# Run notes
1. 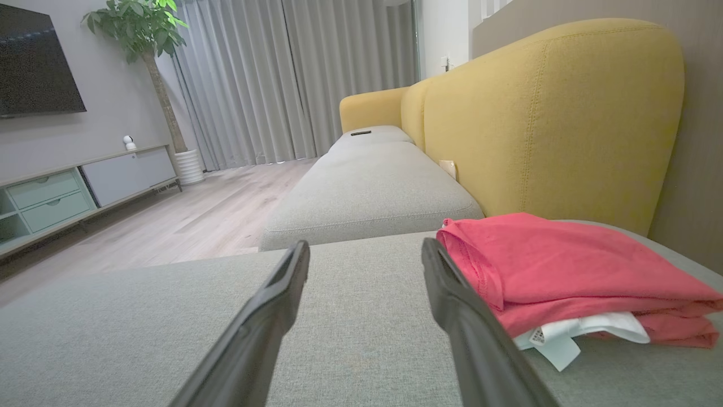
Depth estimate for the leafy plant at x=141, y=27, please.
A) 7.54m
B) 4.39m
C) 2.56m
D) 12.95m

C

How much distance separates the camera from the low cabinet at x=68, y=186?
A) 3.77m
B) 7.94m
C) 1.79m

C

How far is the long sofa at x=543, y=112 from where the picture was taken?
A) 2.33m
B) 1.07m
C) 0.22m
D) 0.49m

D

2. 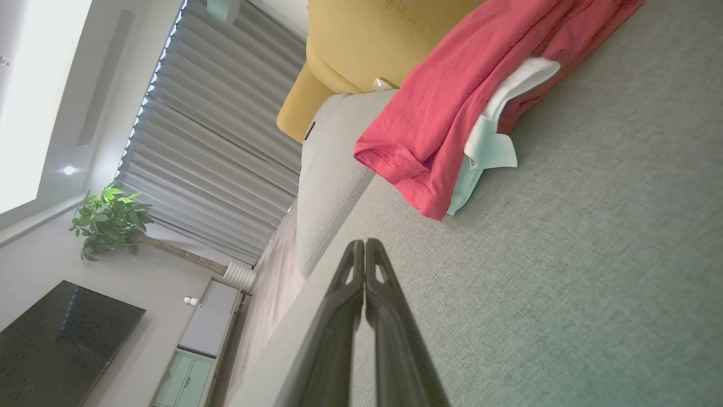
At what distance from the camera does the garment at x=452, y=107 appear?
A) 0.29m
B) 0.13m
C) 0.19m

C

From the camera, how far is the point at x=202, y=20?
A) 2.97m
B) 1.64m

A

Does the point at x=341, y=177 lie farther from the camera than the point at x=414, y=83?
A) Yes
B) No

A

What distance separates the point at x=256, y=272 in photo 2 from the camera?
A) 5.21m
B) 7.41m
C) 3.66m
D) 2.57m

C

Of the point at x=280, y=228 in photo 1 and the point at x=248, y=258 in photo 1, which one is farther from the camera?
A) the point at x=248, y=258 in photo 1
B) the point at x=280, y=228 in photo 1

B

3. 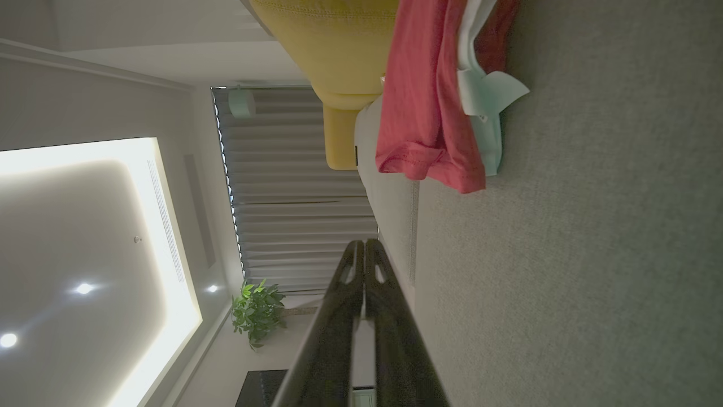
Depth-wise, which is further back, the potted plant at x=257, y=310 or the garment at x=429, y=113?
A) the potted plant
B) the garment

A

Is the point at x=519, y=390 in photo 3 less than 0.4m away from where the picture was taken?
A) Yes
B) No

A

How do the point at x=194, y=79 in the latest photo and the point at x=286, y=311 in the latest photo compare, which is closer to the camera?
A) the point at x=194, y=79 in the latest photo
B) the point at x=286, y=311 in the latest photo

A

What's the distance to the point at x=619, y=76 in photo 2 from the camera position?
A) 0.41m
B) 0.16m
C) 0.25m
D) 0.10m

B

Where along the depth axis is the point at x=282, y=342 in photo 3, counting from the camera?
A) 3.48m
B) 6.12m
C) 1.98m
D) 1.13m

A

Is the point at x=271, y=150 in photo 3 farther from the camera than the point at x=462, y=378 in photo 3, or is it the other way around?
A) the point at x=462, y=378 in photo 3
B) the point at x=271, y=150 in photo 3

B

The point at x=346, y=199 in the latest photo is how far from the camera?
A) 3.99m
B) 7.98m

A

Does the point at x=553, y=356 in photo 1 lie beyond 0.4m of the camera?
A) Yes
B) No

B

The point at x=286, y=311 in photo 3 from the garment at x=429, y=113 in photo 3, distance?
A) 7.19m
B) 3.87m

B

